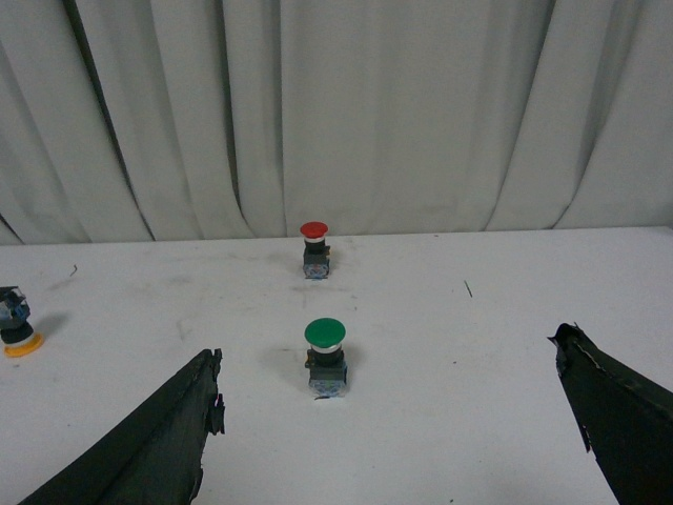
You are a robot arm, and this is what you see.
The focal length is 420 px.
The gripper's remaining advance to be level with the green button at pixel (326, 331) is 22 centimetres.
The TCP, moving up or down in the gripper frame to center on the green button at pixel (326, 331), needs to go 18 centimetres down.
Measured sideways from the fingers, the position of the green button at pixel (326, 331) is 2 centimetres to the left.
